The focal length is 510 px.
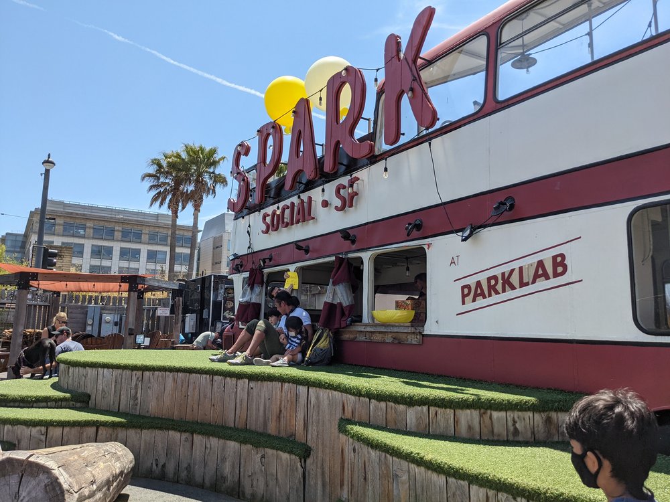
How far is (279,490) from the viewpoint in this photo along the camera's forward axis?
17.0 ft

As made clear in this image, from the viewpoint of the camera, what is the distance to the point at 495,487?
290 cm

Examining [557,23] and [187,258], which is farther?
[187,258]

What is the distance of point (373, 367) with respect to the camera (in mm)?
6582

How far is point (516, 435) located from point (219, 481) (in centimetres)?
337

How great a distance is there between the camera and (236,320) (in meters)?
9.84

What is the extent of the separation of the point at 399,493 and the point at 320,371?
2.52m

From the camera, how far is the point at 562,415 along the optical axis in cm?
404

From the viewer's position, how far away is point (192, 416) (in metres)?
6.18

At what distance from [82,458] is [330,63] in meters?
6.69

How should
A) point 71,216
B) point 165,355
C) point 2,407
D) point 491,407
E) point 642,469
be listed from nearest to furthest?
point 642,469
point 491,407
point 2,407
point 165,355
point 71,216

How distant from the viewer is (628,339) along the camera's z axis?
3.97m

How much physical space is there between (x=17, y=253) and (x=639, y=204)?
8786cm

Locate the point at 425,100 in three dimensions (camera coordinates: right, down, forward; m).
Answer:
(1.02, -1.69, 5.78)

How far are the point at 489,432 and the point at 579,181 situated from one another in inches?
90.0

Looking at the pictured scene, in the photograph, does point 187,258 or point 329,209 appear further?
point 187,258

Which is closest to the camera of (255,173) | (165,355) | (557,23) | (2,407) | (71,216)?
(557,23)

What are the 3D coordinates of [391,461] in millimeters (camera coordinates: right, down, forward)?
(414, 1542, 3756)

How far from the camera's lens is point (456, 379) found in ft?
17.3

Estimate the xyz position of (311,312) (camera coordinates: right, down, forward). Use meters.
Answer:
(-0.48, 1.24, 10.27)

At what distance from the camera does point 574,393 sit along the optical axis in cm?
426

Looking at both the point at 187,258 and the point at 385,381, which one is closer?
the point at 385,381

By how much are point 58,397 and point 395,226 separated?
498 cm
